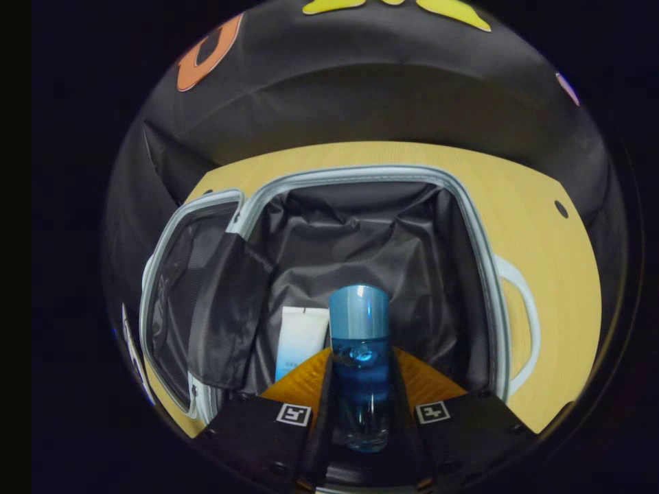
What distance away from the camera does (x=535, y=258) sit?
18.7 centimetres

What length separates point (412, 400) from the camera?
0.209ft

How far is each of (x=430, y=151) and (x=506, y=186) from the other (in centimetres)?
16.9

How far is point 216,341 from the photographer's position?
0.482 feet

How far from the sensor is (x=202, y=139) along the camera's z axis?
1.625ft

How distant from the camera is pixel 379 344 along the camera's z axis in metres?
0.11

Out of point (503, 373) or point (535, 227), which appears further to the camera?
point (535, 227)

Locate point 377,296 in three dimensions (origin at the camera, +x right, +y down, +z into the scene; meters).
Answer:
(0.029, 0.034, 0.125)

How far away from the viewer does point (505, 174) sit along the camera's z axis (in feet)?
0.94

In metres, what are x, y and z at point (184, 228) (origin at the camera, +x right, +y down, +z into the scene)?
(-0.264, -0.039, 0.323)

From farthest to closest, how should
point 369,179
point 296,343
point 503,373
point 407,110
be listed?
point 407,110 > point 369,179 > point 296,343 > point 503,373

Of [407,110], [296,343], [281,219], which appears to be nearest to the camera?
[296,343]

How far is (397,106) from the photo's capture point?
325 mm

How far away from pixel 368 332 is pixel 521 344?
188 millimetres

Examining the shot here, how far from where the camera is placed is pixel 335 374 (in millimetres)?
105

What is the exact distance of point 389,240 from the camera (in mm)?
216

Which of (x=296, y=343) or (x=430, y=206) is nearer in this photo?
(x=296, y=343)

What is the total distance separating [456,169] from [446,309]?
11.67 inches

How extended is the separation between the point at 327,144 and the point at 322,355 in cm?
46.2

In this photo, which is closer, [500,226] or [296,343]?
[296,343]

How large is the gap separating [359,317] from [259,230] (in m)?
0.15

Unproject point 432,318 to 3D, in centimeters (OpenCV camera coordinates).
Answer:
(8.6, 7.1, 16.0)
